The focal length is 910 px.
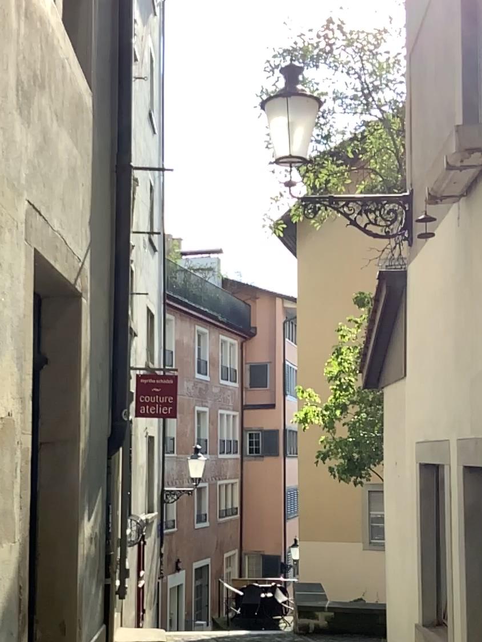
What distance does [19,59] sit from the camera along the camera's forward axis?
11.9 ft

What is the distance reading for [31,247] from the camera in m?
3.81

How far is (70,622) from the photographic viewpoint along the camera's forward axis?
14.9ft

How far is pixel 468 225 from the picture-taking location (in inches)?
198

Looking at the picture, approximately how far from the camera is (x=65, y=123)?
4.49 meters

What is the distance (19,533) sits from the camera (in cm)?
331
